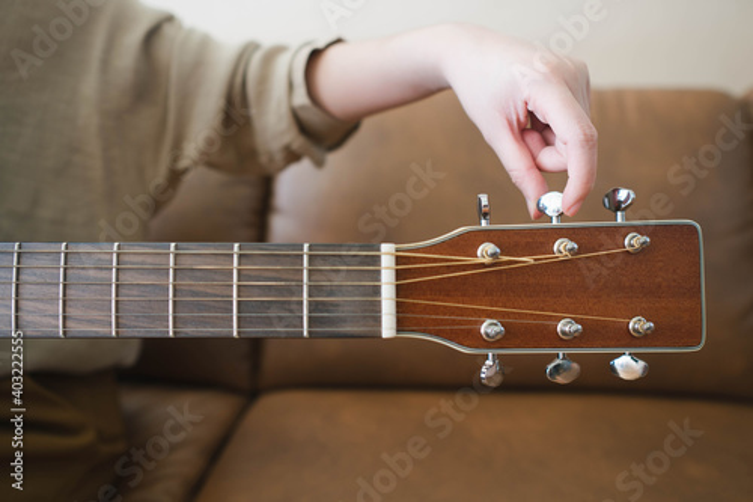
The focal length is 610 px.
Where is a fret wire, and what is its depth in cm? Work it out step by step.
Position in the image: (62, 288)
Opposite edges: (60, 336), (64, 243)
Span in the image = sqrt((64 - 60)^2 + (336 - 243)^2) = 93 px
Actual span: about 4.8 cm
Depth = focal length * actual span / span in the image = 610 * 4.8 / 93 = 31.5 cm
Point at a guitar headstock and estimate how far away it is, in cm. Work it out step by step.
Position in the image: (556, 288)
Opposite edges: (396, 291), (701, 285)
Span in the image = sqrt((701 - 396)^2 + (291 - 285)^2) = 305 px
Actual span: about 14.4 cm
Depth = focal length * actual span / span in the image = 610 * 14.4 / 305 = 28.8 cm
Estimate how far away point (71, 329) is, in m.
0.311
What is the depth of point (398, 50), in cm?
35.7
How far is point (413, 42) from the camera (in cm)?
34.6
